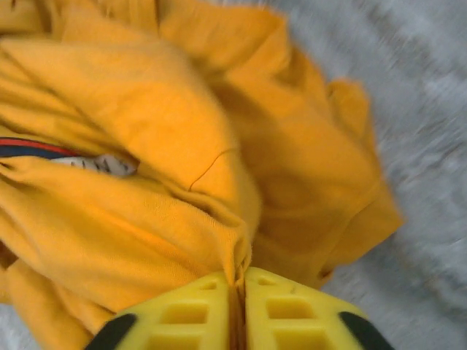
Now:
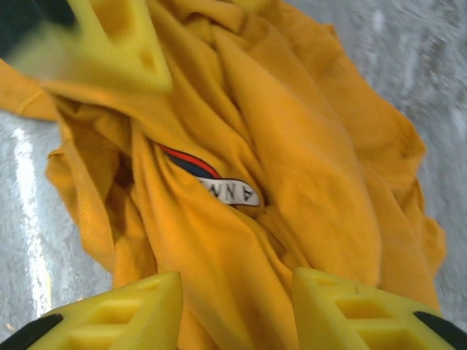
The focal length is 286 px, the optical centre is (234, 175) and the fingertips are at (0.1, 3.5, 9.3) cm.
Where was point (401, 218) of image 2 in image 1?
[286, 97]
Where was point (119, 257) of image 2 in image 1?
[13, 284]
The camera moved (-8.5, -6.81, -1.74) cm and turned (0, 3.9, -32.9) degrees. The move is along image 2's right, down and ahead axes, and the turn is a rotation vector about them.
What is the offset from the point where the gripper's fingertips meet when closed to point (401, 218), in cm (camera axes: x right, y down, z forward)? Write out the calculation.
Match in image 1: (286, 97)
Lens distortion: small
Corrected for the turn = (286, 97) rotated by (0, -3.9, 32.9) degrees = (301, 133)
Disparity in x = 301 - 401 = -100 px
Pixels from centre = 301 - 234 = 67 px
Depth = (focal length × move right - pixels from centre × move ahead) / disparity = (286 × (-8.5) - 67 × (-1.74)) / (-100) = (-2431 - (-116.58)) / (-100) = -2314.42 / (-100) = 23.1 cm
Right of the camera ≈ 13.7 cm
Down from the camera ≈ 3.5 cm
From the fingertips = (right, down, depth) - fingertips = (13.7, 3.5, 23.1) - (0.1, 3.5, 9.3) = (13.6, 0.0, 13.8) cm
Between the fingers? no
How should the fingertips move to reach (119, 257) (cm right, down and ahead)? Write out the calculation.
Match in image 1: (13, 284)
Lens distortion: small
Corrected for the turn = (13, 284) rotated by (0, -3.9, 32.9) degrees = (-45, 139)
Disparity in x = -45 - 119 = -164 px
Pixels from centre = -45 - 234 = -279 px
Depth = (focal length × move right - pixels from centre × move ahead) / disparity = (286 × (-8.5) - (-279) × (-1.74)) / (-164) = (-2431 - 485.46) / (-164) = -2916.46 / (-164) = 17.8 cm
Right of the camera = (x - centre x) × depth / focal length = (119 - 234) × 17.8 / 286 = -7.2 cm
Down from the camera = (y - centre y) × depth / focal length = (257 - 175) × 17.8 / 286 = 5.1 cm
From the fingertips = (right, down, depth) - fingertips = (-7.2, 5.1, 17.8) - (0.1, 3.5, 9.3) = (-7.3, 1.6, 8.5) cm
Between the fingers? no
